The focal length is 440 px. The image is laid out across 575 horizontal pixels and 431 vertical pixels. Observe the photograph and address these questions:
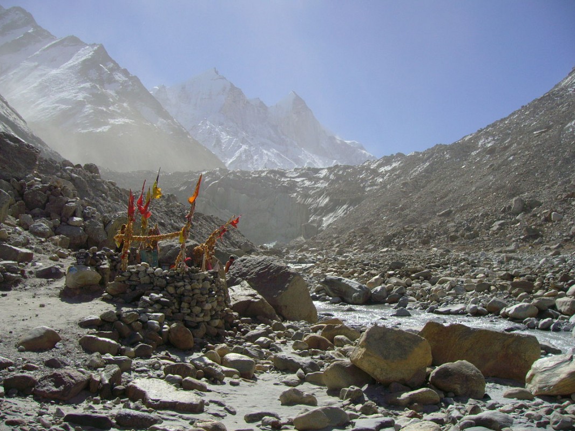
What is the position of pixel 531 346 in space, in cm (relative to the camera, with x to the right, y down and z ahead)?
(370, 199, 669)

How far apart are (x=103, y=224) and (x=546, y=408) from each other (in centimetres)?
1300

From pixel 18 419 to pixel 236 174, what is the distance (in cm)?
6780

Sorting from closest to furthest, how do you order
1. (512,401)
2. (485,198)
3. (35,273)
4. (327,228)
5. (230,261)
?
(512,401) < (35,273) < (230,261) < (485,198) < (327,228)

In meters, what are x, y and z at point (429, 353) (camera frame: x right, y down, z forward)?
(2.00, 1.94, 6.21)

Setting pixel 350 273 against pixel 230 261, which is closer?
pixel 230 261

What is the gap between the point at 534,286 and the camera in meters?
14.2

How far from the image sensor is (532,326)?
1103 cm

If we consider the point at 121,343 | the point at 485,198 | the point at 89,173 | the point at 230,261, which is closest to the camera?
the point at 121,343

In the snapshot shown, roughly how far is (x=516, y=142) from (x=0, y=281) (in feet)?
135

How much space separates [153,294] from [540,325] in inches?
360

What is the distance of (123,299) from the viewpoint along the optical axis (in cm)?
812

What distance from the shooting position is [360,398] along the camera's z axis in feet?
18.5

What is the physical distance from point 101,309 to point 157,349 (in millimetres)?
1266

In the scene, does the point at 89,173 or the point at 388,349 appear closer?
the point at 388,349

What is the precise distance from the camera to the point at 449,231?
28.7 meters

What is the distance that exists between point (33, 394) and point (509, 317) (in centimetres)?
1159

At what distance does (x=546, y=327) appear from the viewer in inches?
423

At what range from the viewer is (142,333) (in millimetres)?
7011

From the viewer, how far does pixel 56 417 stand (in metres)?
4.19

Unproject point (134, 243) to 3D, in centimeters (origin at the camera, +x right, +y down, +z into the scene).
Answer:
(-462, 83, 1332)

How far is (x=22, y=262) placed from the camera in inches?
376

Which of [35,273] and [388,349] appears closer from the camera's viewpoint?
[388,349]
